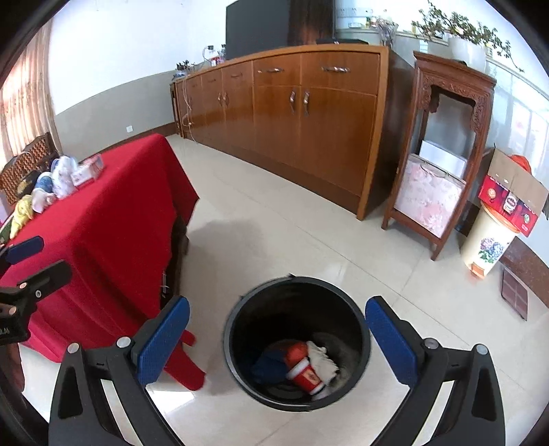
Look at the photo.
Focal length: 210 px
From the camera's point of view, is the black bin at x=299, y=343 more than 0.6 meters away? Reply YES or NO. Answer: NO.
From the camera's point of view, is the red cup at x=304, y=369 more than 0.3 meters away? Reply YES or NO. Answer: YES.
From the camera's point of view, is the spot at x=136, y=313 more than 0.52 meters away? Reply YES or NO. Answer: NO.
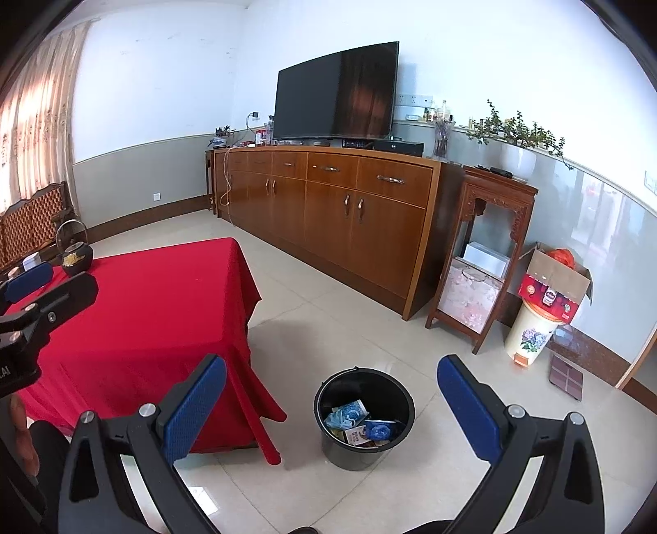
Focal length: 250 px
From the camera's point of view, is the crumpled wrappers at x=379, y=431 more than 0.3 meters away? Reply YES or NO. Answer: YES.
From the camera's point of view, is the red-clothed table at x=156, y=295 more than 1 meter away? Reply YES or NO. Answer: NO.
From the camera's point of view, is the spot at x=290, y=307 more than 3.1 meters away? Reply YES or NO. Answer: NO.
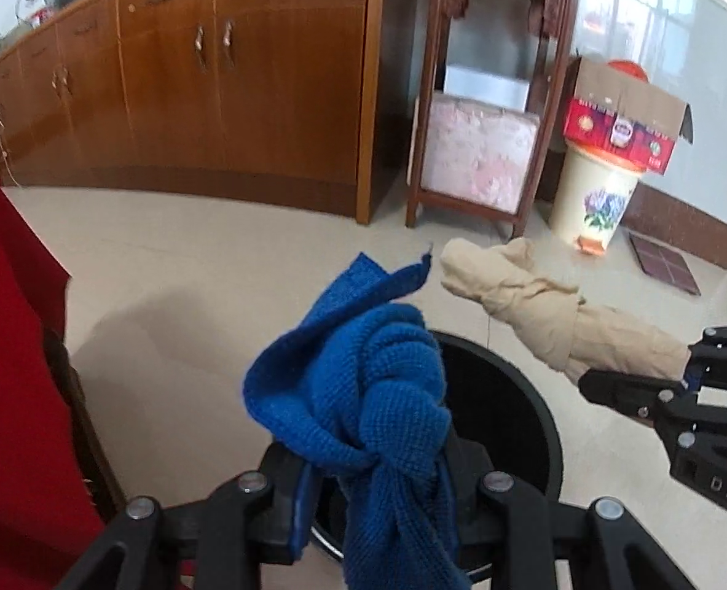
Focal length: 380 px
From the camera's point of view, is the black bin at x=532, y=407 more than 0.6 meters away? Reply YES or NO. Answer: NO.
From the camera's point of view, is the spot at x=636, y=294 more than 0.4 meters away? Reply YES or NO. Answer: YES.
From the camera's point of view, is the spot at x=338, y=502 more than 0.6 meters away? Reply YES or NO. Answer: NO.
